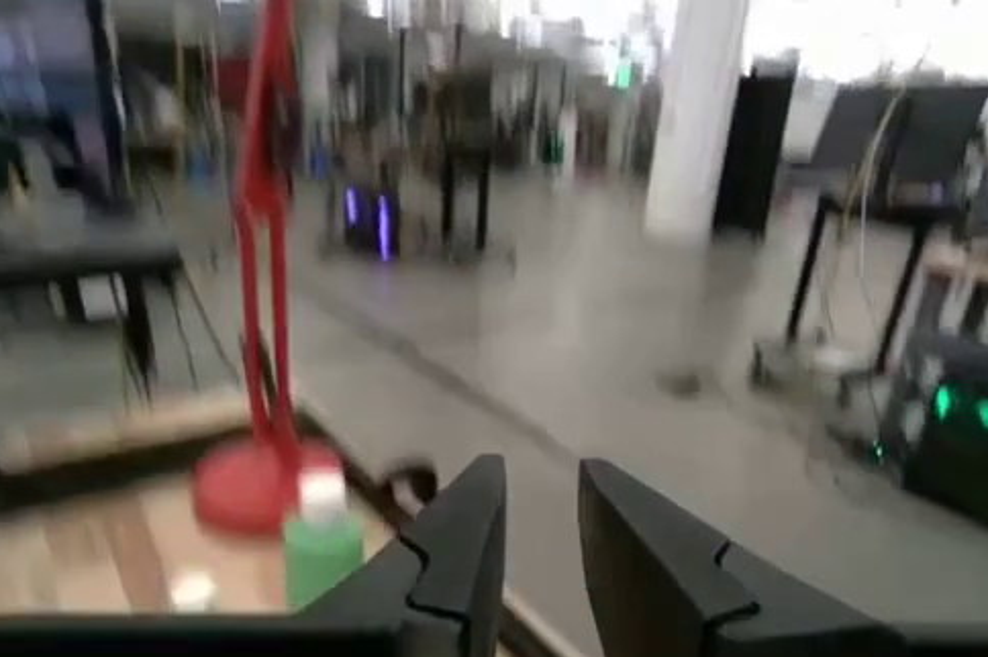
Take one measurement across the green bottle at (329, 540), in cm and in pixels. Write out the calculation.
Physical size ≈ 4.6 cm
Edge pixels: (284, 540), (362, 540)
Size in pixels = 362 - 284 = 78 px
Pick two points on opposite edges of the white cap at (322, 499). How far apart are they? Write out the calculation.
Physical size ≈ 3.2 cm
Edge pixels: (322, 470), (322, 523)
Size in pixels = 523 - 470 = 53 px
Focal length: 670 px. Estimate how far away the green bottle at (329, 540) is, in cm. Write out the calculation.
Distance = focal length * physical size / size in pixels = 670 * 4.6 / 78 = 39.5 cm
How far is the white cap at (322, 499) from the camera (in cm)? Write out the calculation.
Distance = focal length * physical size / size in pixels = 670 * 3.2 / 53 = 40.5 cm
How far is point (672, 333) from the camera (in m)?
4.071
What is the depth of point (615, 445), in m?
2.714
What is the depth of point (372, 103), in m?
5.134
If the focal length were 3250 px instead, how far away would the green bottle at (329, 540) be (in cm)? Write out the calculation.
Distance = focal length * physical size / size in pixels = 3250 * 4.6 / 78 = 191.7 cm
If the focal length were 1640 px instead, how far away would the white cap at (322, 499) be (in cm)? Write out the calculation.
Distance = focal length * physical size / size in pixels = 1640 * 3.2 / 53 = 99.0 cm
